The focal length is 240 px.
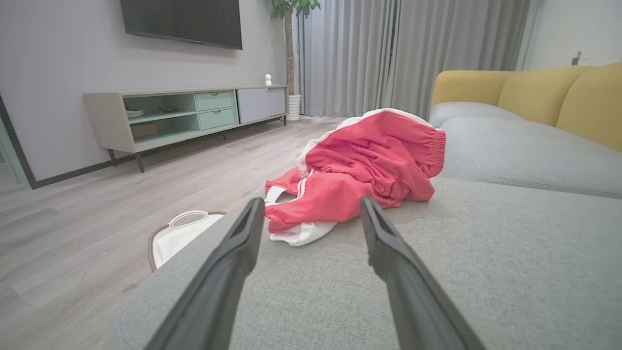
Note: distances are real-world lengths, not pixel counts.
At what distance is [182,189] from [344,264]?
132.5 cm

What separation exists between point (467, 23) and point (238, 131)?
314.9 centimetres

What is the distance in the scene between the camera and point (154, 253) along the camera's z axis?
712 millimetres

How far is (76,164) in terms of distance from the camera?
59.05 inches

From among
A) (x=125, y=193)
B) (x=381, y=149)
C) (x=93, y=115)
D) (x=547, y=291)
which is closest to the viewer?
(x=547, y=291)

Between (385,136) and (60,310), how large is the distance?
971mm

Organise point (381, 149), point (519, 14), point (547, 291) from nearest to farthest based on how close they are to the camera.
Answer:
point (547, 291), point (381, 149), point (519, 14)

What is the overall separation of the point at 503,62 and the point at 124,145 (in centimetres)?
409.5

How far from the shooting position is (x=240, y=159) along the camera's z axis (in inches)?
71.85

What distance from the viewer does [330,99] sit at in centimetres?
387.5

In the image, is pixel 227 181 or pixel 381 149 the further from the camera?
pixel 227 181

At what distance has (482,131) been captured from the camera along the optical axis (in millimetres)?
972

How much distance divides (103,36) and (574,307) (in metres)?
2.324

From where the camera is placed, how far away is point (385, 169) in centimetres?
33.3

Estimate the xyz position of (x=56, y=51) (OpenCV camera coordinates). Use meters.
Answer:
(-1.491, -0.789, 1.281)

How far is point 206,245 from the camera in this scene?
12.08 inches

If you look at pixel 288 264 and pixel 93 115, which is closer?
pixel 288 264

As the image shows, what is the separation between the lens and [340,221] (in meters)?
0.291

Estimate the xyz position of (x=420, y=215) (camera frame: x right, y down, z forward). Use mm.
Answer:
(150, 41, 327)

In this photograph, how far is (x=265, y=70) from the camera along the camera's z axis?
3086 mm

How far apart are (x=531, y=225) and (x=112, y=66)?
2258 millimetres

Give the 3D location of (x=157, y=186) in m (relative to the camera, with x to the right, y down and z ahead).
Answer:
(-0.902, 0.002, 1.369)

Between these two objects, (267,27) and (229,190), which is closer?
(229,190)
